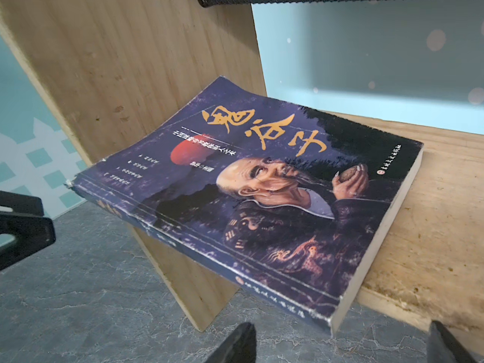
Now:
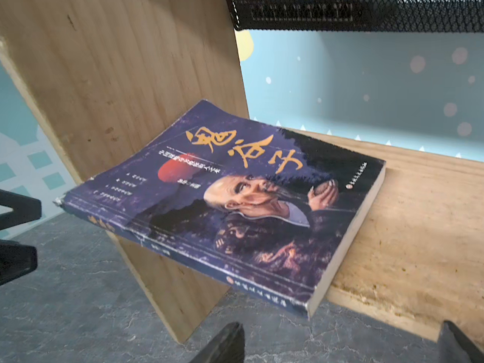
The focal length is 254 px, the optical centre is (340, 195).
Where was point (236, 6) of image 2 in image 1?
out of view
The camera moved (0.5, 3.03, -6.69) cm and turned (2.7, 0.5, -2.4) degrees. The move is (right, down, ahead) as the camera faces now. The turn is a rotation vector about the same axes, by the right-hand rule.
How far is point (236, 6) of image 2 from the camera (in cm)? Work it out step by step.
Match in image 1: out of view, so can't triangulate
Depth ≈ 27.6 cm
